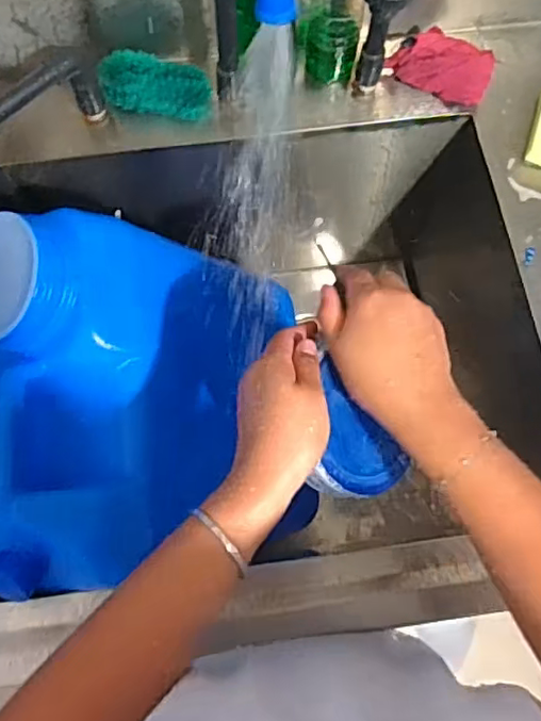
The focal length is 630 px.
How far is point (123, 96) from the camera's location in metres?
0.64

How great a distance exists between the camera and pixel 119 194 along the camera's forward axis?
72.3cm

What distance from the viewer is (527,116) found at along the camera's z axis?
0.66 m

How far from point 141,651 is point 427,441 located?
0.683 ft

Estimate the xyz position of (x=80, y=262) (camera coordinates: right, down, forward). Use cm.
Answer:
(-16.4, -8.5, 53.3)

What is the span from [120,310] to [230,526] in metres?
0.24

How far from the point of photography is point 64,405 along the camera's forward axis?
530 millimetres

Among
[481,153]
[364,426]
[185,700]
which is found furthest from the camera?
[481,153]

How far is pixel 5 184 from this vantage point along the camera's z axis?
641 mm

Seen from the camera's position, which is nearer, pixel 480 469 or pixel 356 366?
pixel 480 469

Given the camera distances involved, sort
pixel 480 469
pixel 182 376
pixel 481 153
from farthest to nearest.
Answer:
pixel 481 153, pixel 182 376, pixel 480 469

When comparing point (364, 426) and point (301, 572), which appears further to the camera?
point (301, 572)

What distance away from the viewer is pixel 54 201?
706 millimetres

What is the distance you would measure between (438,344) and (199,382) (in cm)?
24.3

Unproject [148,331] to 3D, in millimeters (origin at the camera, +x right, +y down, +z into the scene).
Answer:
(-109, -27, 561)

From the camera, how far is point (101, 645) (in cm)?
36.7

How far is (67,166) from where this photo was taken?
69.4cm

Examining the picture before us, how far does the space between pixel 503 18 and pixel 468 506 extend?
579mm

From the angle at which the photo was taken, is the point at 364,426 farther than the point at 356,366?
Yes

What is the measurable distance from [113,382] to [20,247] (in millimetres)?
137

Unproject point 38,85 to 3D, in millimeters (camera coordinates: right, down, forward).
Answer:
(-221, -263, 577)

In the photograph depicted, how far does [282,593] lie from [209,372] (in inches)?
9.79

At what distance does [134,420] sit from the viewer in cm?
54.1
